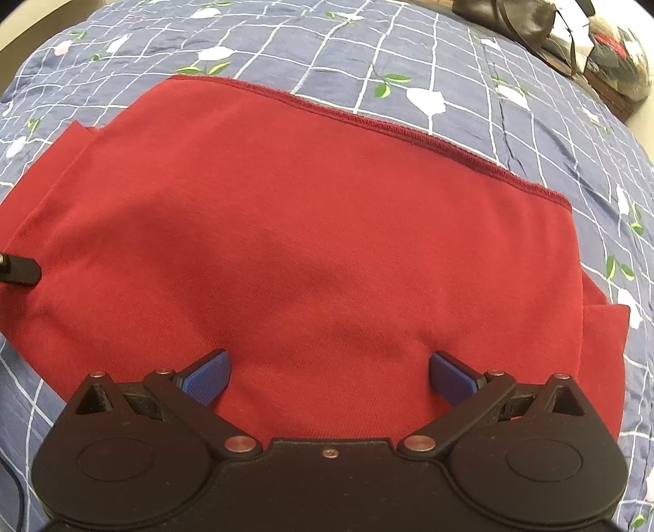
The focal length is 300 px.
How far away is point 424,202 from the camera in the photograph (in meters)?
0.189

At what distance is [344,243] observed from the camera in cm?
16.6

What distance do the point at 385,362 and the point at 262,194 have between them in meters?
0.119

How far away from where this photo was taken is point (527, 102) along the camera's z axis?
29.1cm

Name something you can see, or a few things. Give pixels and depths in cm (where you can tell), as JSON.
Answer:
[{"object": "thin black cable", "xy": [21, 494]}, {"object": "quilt", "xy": [408, 49], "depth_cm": 30.1}]

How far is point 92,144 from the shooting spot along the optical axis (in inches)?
7.04

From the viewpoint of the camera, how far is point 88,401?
0.065m

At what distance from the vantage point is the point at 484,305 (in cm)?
16.1

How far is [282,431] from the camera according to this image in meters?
0.126

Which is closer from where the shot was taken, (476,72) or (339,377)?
(339,377)

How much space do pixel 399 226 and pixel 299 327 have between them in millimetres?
84

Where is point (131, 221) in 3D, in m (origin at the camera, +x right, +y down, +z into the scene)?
(-0.123, -0.038, 0.158)

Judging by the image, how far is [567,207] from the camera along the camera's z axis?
0.188 m

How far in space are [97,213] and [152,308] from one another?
0.086 meters

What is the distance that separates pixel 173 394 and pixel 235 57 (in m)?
0.366

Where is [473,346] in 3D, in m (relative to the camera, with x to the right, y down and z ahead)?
(0.076, 0.034, 0.149)

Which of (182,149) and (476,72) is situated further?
(476,72)

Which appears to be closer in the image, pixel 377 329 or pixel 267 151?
pixel 377 329
